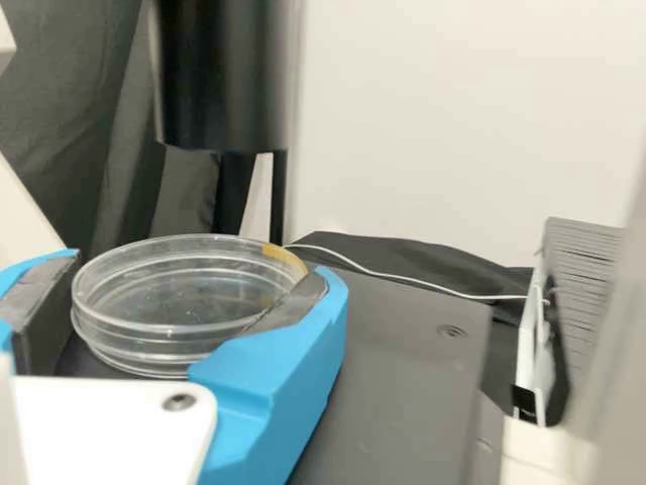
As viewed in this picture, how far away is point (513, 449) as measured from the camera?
0.14 m

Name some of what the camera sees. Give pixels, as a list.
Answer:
- microscope stage (404, 373)

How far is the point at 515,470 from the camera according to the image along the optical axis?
138mm
